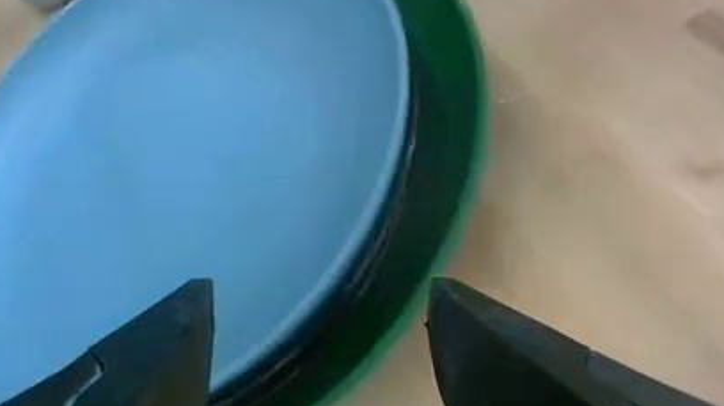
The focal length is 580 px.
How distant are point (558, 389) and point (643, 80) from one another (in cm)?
16.9

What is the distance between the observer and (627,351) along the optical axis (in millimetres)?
172

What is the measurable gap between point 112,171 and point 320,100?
9.2cm

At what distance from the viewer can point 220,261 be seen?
186mm

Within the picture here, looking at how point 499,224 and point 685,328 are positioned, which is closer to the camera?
point 685,328

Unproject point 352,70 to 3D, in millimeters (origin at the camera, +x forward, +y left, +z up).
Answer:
(188, 4, 43)

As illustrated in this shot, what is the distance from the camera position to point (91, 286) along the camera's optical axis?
0.655ft

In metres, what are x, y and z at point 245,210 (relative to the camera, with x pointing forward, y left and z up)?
(0.193, 0.040, -0.002)

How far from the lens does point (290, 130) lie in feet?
0.658

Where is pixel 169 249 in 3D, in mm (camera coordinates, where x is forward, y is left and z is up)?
(197, 68, -16)

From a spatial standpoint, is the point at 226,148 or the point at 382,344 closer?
the point at 382,344

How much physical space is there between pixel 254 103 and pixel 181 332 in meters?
0.145

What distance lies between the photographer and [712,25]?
20.9 centimetres

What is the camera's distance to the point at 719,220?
18.0 cm

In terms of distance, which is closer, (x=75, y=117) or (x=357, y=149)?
(x=357, y=149)

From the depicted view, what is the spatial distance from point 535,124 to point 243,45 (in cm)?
11.2

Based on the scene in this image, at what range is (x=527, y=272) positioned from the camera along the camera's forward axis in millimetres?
190

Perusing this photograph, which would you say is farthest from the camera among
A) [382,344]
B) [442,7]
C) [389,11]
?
[442,7]

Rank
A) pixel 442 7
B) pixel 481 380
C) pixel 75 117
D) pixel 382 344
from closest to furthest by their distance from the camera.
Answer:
pixel 481 380 → pixel 382 344 → pixel 442 7 → pixel 75 117

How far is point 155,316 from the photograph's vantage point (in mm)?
83

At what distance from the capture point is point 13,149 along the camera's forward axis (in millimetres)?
231

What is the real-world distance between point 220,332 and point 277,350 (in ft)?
0.099

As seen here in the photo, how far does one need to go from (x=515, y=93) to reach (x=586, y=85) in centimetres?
2.4
